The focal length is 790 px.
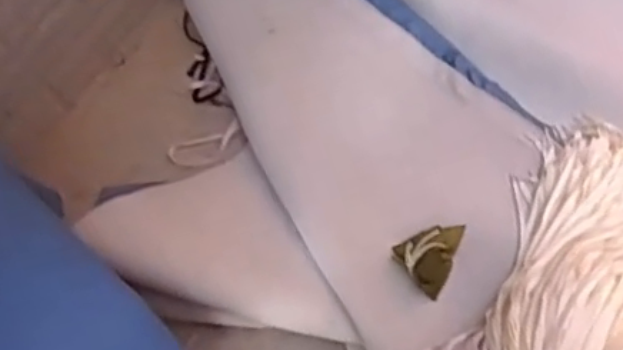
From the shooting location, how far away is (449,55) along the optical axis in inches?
43.50

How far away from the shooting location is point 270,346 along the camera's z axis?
94.6cm

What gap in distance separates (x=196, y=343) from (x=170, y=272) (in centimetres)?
10.2

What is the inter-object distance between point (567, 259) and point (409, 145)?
30.3 cm

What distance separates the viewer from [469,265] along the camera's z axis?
0.922m

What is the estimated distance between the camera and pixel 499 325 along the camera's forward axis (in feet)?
2.414

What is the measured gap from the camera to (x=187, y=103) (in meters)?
1.210

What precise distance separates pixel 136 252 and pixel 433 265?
1.087 ft

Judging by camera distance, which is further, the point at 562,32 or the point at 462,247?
the point at 562,32

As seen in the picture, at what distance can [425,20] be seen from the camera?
1.153 meters

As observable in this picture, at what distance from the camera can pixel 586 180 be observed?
0.894m

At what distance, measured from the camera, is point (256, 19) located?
1111 mm

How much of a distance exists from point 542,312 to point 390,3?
613mm

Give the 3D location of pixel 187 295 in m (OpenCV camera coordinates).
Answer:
(-0.134, 0.135, 0.914)

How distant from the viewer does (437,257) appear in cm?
87.1

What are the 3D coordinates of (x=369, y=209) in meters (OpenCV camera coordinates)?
(0.071, 0.042, 0.955)

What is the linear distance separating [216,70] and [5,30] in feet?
0.903

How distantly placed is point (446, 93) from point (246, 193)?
0.291 meters

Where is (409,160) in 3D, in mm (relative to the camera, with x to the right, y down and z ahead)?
(124, -18, 988)
